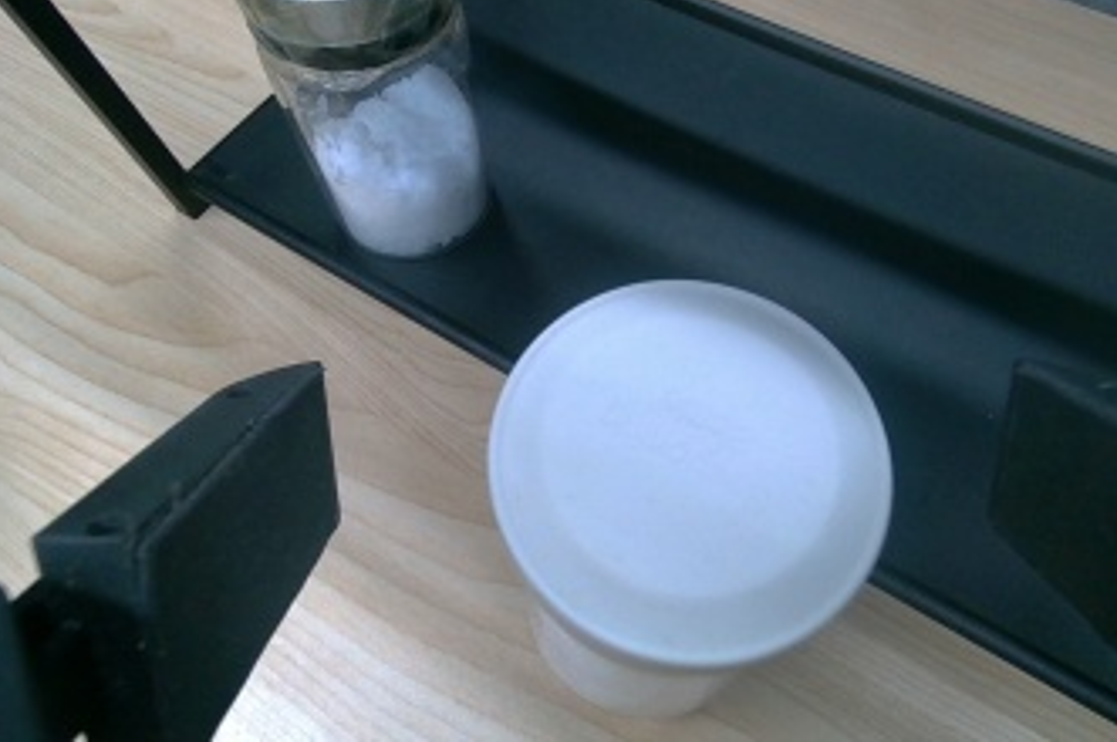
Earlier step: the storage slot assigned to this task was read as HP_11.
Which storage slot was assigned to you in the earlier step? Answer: HP_11
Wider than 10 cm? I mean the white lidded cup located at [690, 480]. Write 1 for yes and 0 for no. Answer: 0
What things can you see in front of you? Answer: I can see a clear jar of white contents, a round white container, a black rack and a wooden surface, along with my black gripper jaws.
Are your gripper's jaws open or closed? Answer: Open
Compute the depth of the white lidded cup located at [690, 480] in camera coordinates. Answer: 11.2 cm
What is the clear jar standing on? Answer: The clear jar is standing on the black rack.
